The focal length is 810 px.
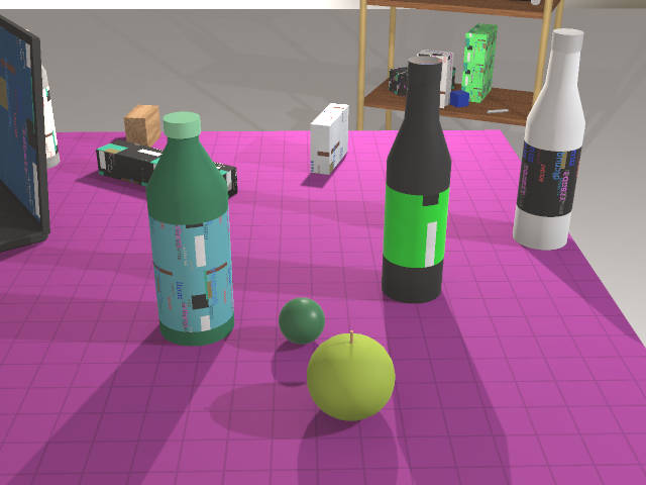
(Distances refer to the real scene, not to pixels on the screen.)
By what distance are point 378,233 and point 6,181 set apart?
45.7cm

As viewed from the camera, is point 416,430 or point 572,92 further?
point 572,92

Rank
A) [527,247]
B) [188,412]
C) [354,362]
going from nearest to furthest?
[354,362], [188,412], [527,247]

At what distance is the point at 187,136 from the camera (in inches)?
25.93

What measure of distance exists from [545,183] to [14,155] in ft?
1.964

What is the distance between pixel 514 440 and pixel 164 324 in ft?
1.044

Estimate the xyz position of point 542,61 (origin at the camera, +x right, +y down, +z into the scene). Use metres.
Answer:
(0.606, -0.500, 2.247)

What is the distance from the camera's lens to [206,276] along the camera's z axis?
69.8 cm

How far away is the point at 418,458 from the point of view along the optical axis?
1.965 feet

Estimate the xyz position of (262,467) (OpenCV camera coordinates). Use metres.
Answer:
(-0.043, 0.163, 0.590)

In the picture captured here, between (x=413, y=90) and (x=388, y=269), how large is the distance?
177 mm

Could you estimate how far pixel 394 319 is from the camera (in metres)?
0.767

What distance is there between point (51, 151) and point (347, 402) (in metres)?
0.670

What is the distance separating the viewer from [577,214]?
2.540 metres

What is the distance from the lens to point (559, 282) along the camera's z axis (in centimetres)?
83.1

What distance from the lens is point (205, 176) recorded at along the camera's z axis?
0.671m

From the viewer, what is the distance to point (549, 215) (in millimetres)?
876

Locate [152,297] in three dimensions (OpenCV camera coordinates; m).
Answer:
(-0.167, 0.054, 0.801)

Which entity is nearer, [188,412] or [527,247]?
[188,412]

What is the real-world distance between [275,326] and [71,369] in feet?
0.601

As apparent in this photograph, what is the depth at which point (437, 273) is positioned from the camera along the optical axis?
78.8cm

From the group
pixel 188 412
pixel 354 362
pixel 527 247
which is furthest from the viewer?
pixel 527 247
